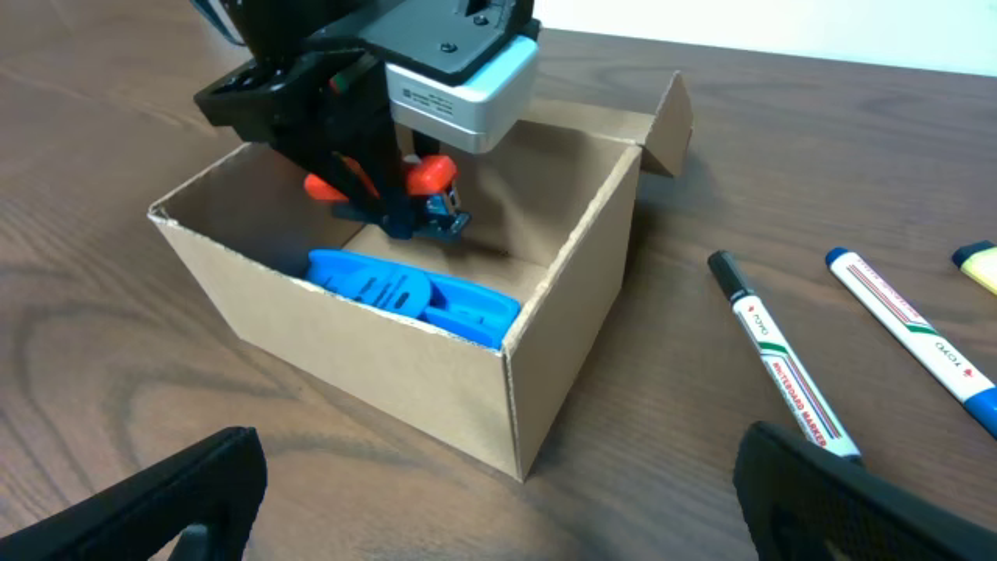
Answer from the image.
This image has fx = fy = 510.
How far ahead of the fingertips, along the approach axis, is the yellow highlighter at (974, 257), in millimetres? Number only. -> 191
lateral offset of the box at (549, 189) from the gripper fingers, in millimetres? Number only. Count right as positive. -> 29
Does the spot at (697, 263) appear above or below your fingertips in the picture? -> above
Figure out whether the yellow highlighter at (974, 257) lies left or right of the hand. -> right
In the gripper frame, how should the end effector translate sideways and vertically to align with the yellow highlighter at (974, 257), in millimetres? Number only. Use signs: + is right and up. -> 269, -35
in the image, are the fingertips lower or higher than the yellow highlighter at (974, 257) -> lower
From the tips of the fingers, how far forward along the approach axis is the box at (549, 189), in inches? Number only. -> 7.9
